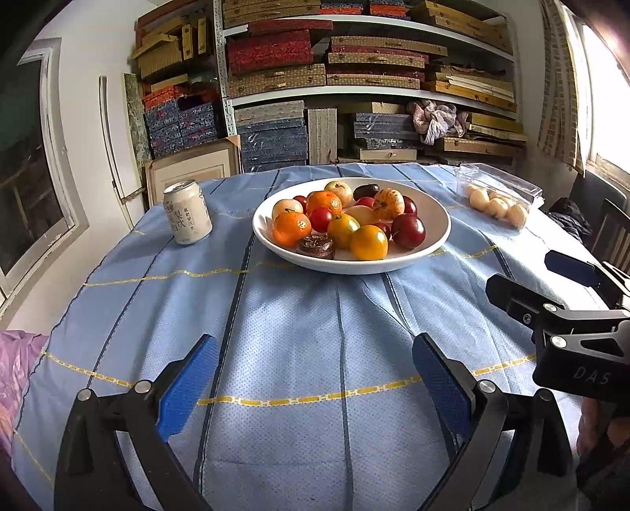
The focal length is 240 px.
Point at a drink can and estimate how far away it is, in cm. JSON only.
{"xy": [184, 203], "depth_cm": 30.4}
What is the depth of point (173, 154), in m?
1.196
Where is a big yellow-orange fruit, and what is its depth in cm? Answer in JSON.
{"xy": [368, 243], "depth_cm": 23.8}
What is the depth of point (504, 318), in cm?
18.1
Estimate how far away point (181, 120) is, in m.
1.151
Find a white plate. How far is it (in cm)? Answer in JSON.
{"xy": [436, 220], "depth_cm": 29.1}
